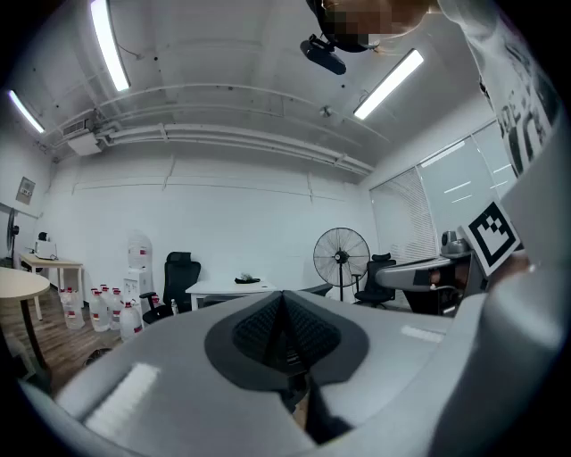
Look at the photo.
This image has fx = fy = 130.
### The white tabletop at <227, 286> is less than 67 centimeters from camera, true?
no

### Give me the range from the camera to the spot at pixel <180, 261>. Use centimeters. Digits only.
138.4

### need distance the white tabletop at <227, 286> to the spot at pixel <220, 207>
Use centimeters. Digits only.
110.5

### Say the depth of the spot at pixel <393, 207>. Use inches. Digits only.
81.9

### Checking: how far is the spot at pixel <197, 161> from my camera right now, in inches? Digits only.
73.3

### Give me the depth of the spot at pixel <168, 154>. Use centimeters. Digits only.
169.9

